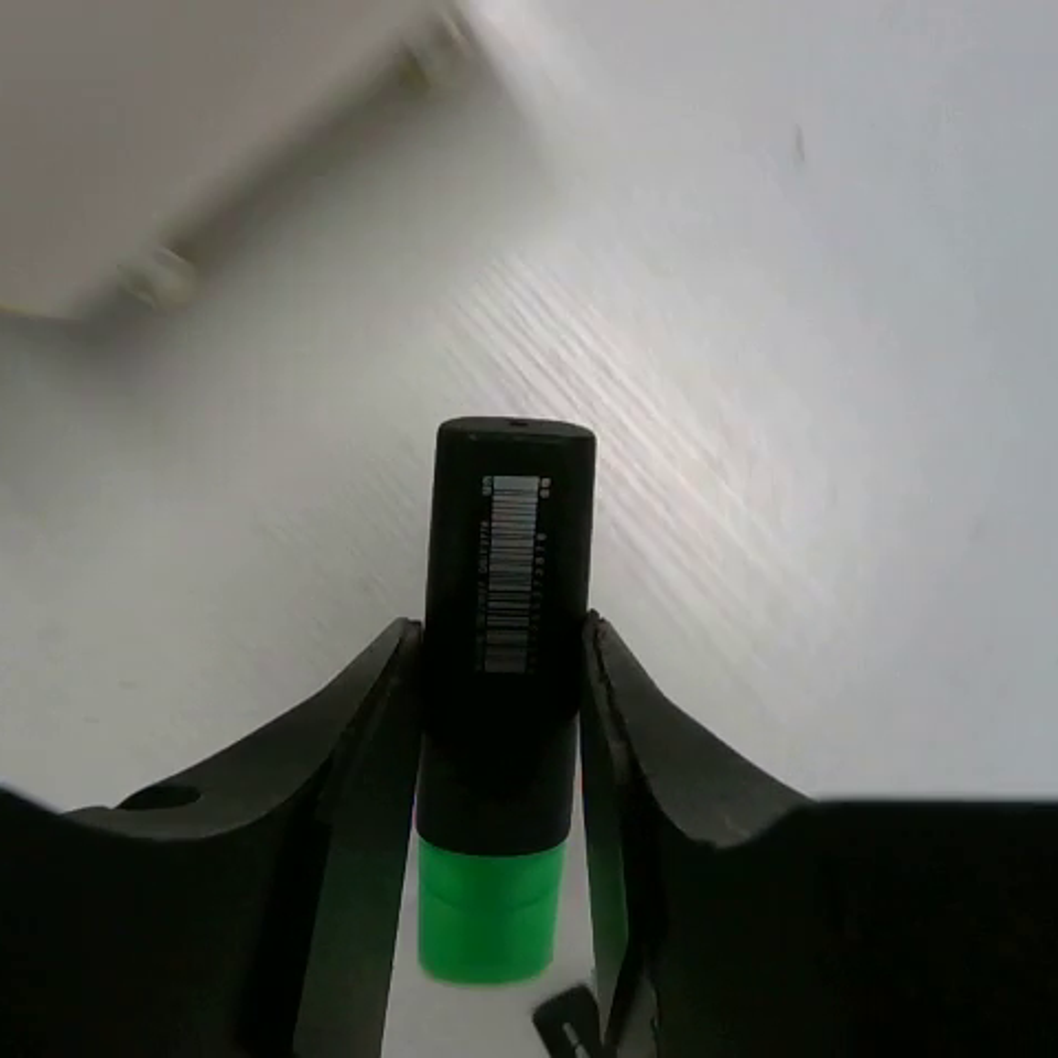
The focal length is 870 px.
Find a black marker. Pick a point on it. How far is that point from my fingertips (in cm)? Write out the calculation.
Where the fingertips would meet: pixel (503, 638), depth ≈ 14.9 cm
Black marker: pixel (512, 479), depth ≈ 13.0 cm
Ahead = object depth - fingertip depth = 13.0 - 14.9 = -1.9 cm
Right of the fingertips ≈ 0.2 cm
Down from the fingertips ≈ -2.6 cm
Distance = √(ahead² + right² + down²) = √((-1.9)² + 0.2² + (-2.6)²) = 3.2 cm
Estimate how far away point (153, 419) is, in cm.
32.2
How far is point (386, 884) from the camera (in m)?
0.101
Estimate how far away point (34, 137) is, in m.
0.172
